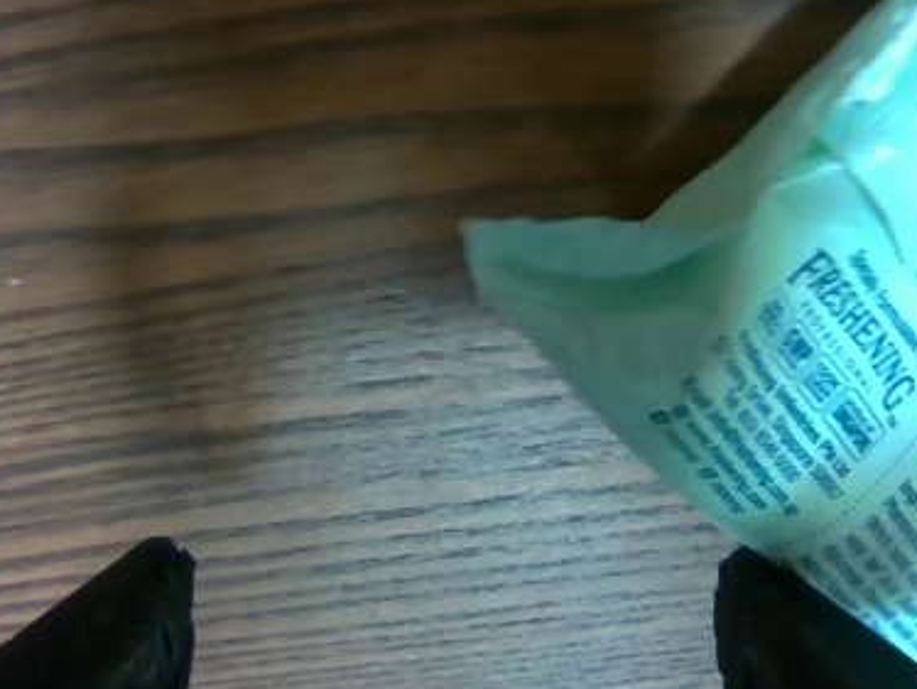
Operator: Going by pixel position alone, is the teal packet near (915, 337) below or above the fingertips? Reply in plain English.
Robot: In the picture, the teal packet near (915, 337) is above the fingertips.
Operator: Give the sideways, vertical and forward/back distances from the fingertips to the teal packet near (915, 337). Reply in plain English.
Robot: In the end effector's own frame, reaching the teal packet near (915, 337) takes a move of 0.047 m right, 0.032 m up and 0.003 m forward.
